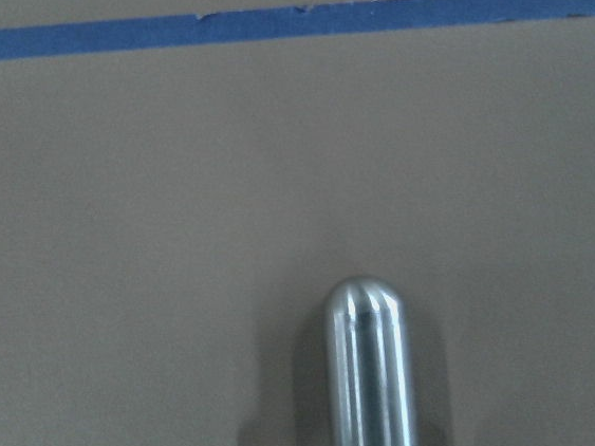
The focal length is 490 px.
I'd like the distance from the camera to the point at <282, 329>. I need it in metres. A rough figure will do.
0.15m
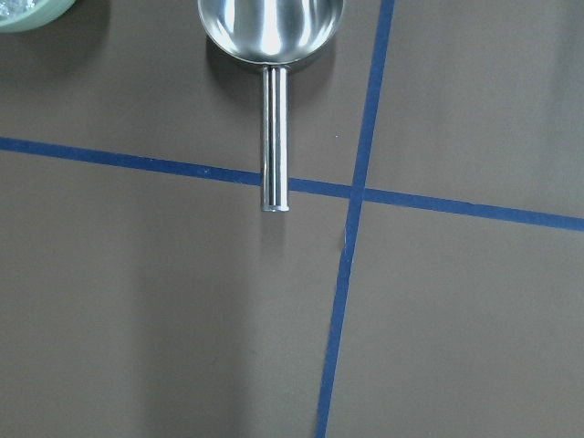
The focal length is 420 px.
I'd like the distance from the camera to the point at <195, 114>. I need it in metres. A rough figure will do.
0.32m
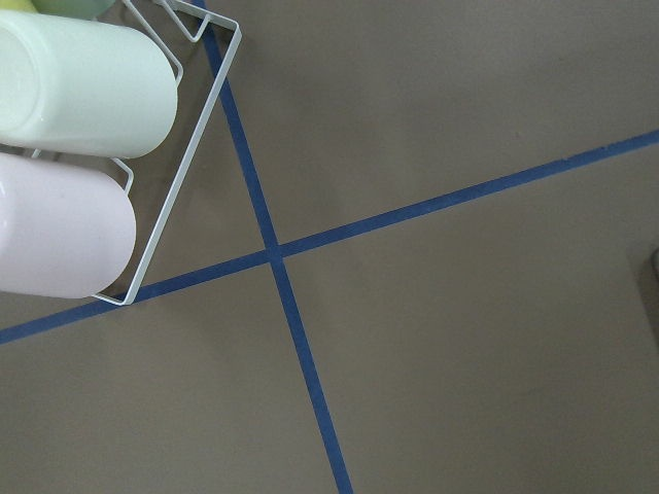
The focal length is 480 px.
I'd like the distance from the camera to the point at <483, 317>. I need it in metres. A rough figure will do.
0.35m
